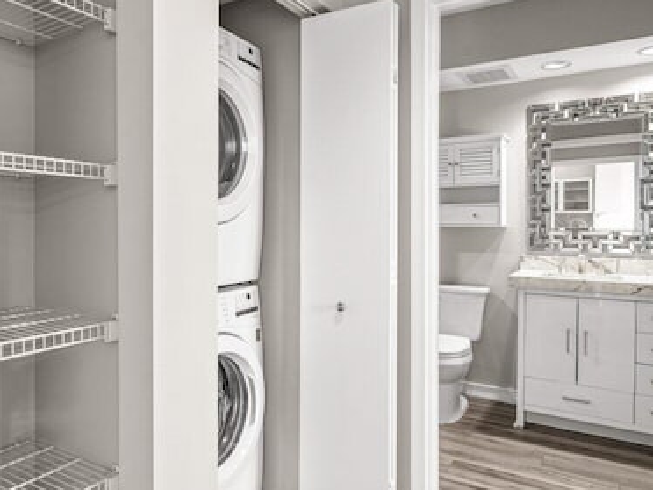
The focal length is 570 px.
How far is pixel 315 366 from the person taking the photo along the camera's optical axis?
2.21 meters

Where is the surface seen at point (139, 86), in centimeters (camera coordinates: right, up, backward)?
(-47, 40, -137)

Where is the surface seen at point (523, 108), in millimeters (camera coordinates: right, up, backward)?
(1341, 947, -4050)

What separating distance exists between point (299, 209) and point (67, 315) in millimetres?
1041

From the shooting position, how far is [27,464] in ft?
5.13

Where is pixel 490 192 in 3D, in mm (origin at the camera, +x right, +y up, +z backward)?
(1124, 371, -4085)

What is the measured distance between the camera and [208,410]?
1.58 metres

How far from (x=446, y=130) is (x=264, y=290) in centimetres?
242

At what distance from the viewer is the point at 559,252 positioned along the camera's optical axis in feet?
13.1

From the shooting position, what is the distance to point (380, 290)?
206 cm

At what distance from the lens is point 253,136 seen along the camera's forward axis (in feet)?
7.34

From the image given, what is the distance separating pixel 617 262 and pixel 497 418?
1260 millimetres

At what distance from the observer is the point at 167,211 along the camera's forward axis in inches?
55.4

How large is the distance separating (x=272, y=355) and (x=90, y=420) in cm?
100

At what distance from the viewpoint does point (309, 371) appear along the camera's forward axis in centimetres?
222

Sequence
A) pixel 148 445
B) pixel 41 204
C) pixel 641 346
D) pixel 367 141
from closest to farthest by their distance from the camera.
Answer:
pixel 148 445 → pixel 41 204 → pixel 367 141 → pixel 641 346

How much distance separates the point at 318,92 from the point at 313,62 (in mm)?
120

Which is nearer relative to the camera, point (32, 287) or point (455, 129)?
point (32, 287)

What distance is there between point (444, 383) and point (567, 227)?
135 centimetres

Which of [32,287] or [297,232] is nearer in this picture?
[32,287]

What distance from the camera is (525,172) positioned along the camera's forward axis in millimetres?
4066

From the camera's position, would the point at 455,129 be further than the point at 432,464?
Yes

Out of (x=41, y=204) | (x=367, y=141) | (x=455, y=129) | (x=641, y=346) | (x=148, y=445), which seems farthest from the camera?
(x=455, y=129)
